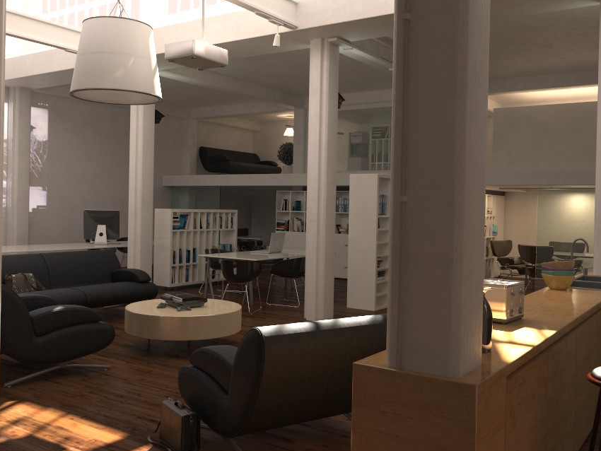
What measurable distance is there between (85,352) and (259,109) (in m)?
13.6

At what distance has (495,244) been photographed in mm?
17960

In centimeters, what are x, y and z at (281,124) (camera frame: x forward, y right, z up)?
(2426, -75, 394)

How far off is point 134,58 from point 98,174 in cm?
1048

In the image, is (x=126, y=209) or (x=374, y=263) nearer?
(x=374, y=263)

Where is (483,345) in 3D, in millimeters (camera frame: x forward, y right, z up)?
(3713, 1078, -706)

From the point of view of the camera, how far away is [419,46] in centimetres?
323

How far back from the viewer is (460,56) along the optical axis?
312 cm

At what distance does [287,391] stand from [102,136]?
16.0 m

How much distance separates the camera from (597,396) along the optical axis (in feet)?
19.6

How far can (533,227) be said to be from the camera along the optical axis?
62.4 ft

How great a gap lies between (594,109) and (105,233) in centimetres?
1239

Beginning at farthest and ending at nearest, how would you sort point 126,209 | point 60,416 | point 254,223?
point 254,223, point 126,209, point 60,416

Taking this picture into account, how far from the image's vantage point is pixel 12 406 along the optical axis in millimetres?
6149

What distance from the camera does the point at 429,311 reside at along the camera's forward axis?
322 cm

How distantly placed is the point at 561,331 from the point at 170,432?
3.19 m

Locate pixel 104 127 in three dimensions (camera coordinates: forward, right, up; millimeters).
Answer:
(19049, -5980, 2987)

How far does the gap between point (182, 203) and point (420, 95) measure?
18.5m

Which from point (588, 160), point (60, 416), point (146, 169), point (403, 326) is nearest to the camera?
point (403, 326)

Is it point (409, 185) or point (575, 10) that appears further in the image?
point (575, 10)

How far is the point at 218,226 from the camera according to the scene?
15750mm

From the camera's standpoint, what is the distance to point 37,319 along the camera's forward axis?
6.89 metres

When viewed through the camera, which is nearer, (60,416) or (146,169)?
(60,416)
